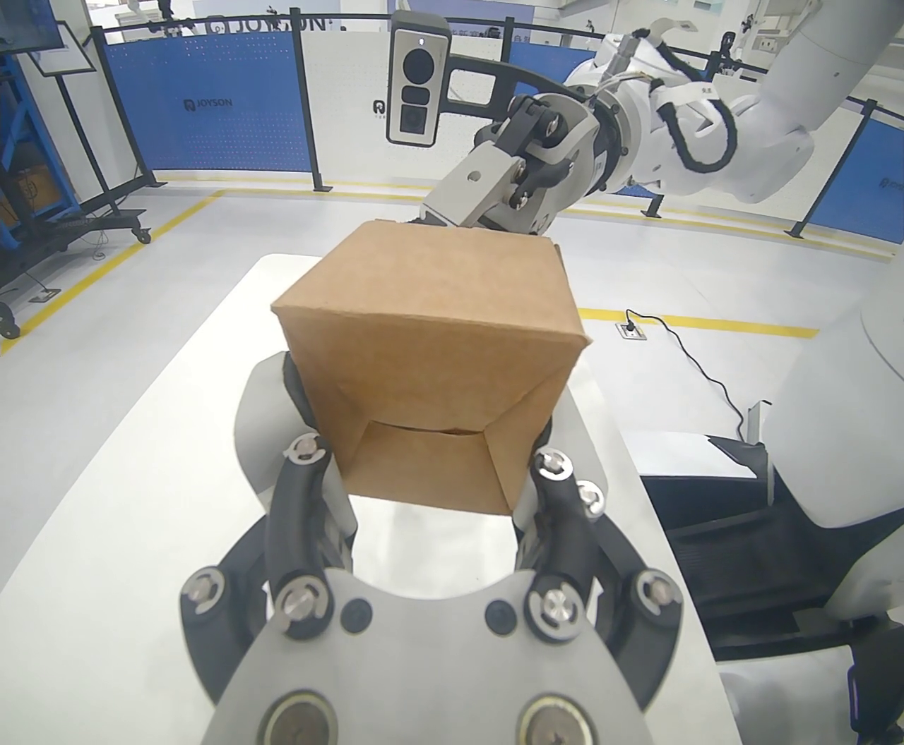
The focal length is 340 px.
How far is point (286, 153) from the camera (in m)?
2.703
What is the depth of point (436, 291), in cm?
9.0
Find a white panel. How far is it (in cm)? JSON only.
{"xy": [346, 141], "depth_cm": 262.6}
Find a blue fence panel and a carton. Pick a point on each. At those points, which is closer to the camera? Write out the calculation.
Blue fence panel: pixel (206, 105), depth ~ 244.8 cm
Carton: pixel (424, 339), depth ~ 8.5 cm
Comparison: 8.5 < 244.8
Answer: carton
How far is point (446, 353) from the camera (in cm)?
8.7
